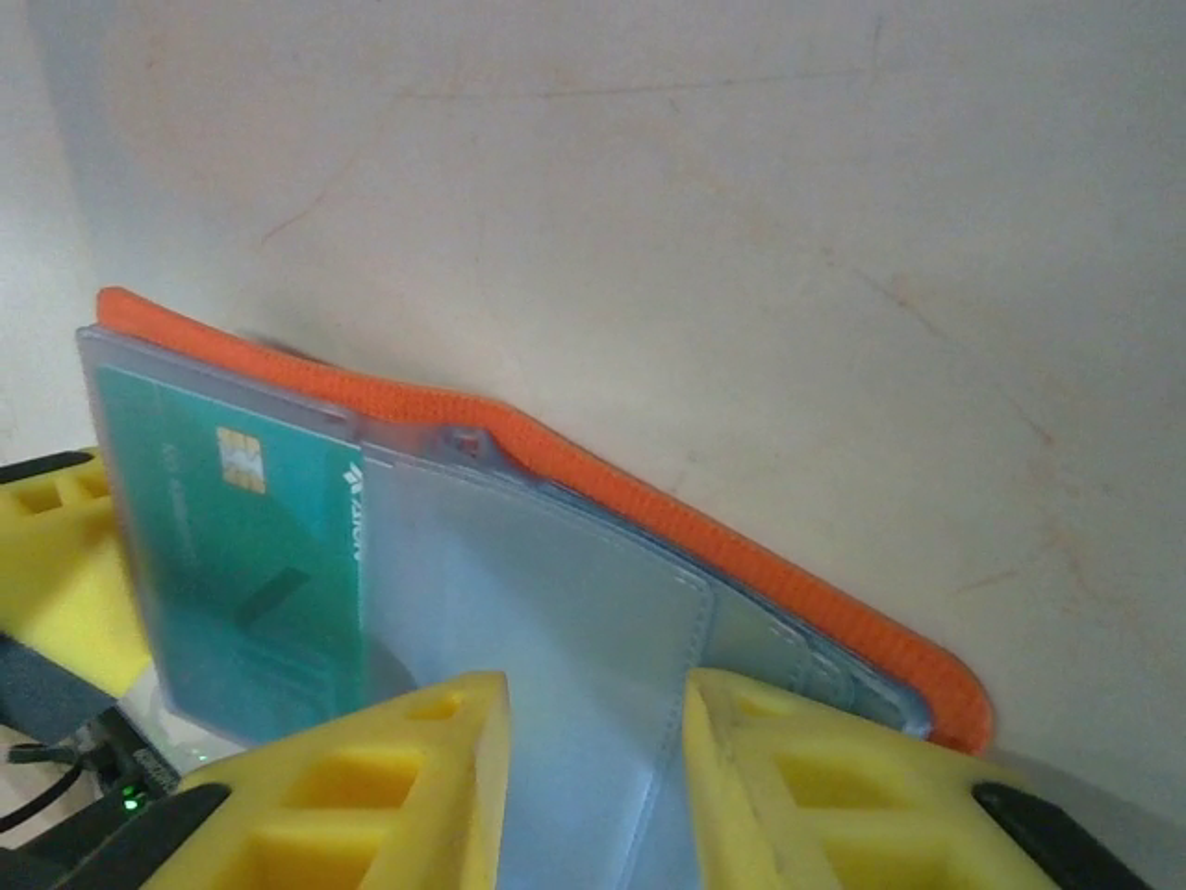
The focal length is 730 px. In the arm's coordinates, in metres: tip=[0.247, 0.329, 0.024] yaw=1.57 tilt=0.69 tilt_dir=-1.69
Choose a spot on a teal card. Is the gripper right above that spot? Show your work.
Teal card: at (241, 499)
Where the gripper would land: (626, 682)
Error right in the image ~ -0.068 m
Error up in the image ~ 0.012 m
Image right, in the arm's axes = (cos(yaw), sin(yaw)) = (cos(1.57), sin(1.57)) = (0.001, 1.000)
Image up, in the arm's axes = (-sin(yaw), cos(yaw)) = (-1.000, 0.001)
Move = error right * image right + error up * image up = -0.068 * (0.001, 1.000) + 0.012 * (-1.000, 0.001) = (-0.012, -0.068) m
Target = tip + move = (0.247, 0.329) + (-0.012, -0.068) = (0.235, 0.261) m
Distance to move = sqrt((-0.012)**2 + (-0.068)**2) = 0.069 m
Lined up (within 0.02 m)? 0.069 >= 0.02, so no
